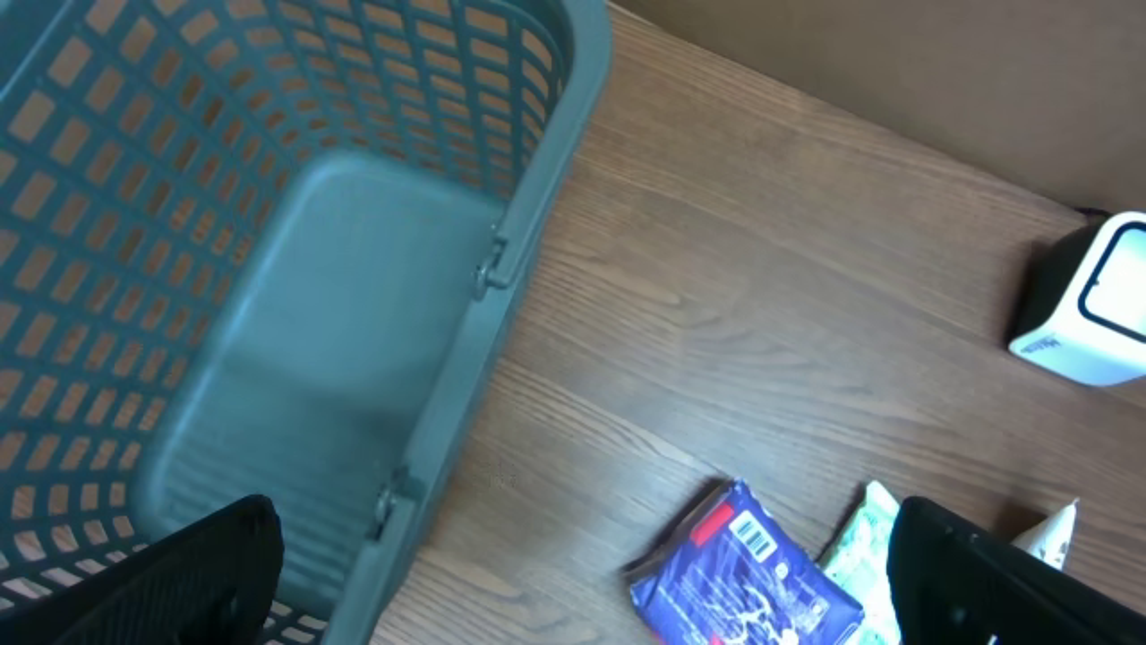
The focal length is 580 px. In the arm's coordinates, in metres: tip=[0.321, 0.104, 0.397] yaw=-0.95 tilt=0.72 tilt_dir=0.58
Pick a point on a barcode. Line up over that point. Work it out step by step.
Barcode: pixel (749, 531)
Spot straight below the gripper: (553, 490)
Offset right in the picture ≈ 0.143 m
Offset up in the picture ≈ -0.026 m
Picture right, in the arm's axes = (cos(yaw), sin(yaw)) = (cos(-0.95), sin(-0.95)) = (0.582, -0.813)
Picture up, in the arm's axes = (-sin(yaw), cos(yaw)) = (0.813, 0.582)
Move = offset right × picture right + offset up × picture up = 0.143 × (0.582, -0.813) + (-0.026) × (0.813, 0.582) = (0.062, -0.131) m
New position = tip + move = (0.321, 0.104) + (0.062, -0.131) = (0.383, -0.027) m
Distance to move = √(0.062² + (-0.131)²) = 0.145 m
Lined up before moving (within 0.02 m)? 0.145 ≥ 0.02, so no
